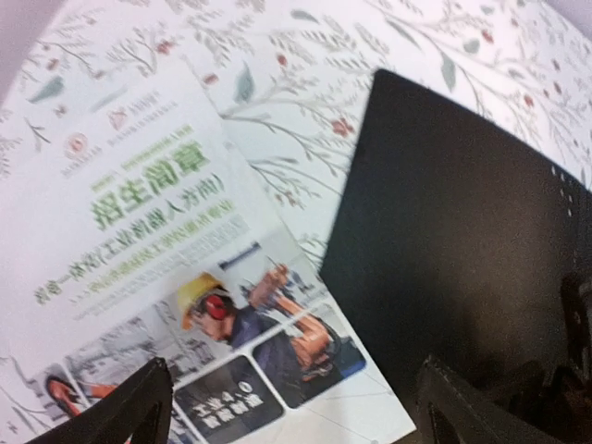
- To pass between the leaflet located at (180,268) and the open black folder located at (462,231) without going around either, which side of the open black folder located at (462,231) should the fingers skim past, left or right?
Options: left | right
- left
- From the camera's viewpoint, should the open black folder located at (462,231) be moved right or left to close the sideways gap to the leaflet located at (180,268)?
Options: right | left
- left
